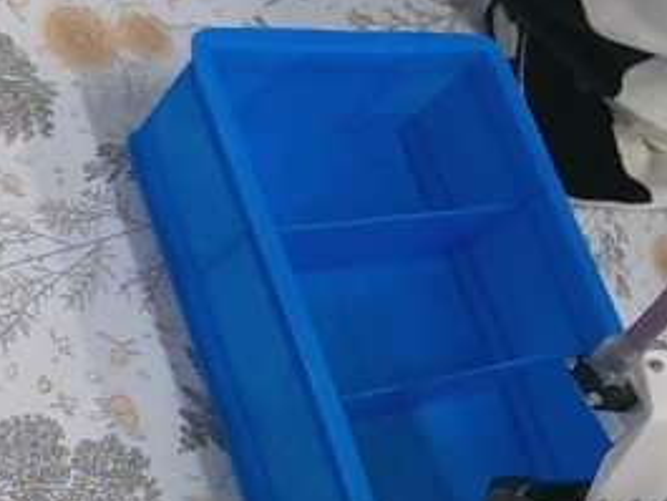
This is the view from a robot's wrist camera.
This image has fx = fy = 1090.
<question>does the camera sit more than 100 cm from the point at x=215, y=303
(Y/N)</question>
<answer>N</answer>
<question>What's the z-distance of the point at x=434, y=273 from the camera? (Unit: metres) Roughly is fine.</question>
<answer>Roughly 0.62 m.</answer>
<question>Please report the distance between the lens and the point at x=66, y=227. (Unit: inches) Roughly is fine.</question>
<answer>Approximately 20 in.</answer>
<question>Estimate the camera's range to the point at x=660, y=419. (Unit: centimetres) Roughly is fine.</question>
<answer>41 cm from the camera.</answer>
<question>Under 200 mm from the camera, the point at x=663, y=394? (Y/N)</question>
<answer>N</answer>
